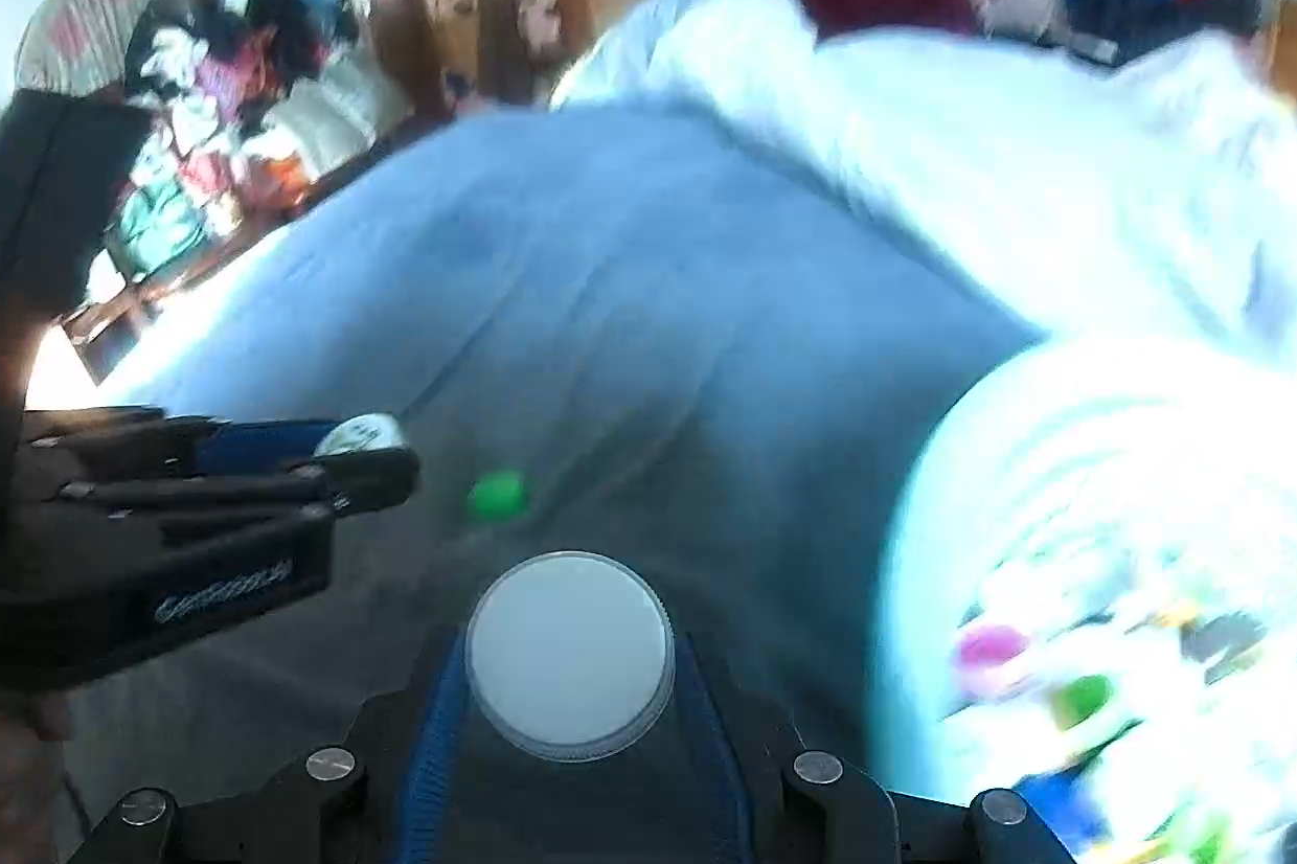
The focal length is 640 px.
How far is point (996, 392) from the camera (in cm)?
18.8
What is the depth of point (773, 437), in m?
0.34
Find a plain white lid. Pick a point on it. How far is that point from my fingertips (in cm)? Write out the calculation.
Where the fingertips would meet: pixel (569, 654), depth ≈ 12.9 cm
Plain white lid: pixel (567, 638), depth ≈ 11.5 cm
Forward = object depth − fingertip depth = 11.5 − 12.9 = -1.4 cm
Right of the fingertips ≈ 0.0 cm
Down from the fingertips ≈ -0.7 cm
Straight-line distance = √(forward² + right² + down²) = √((-1.4)² + 0.0² + (-0.7)²) = 1.6 cm
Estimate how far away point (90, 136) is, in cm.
7.4
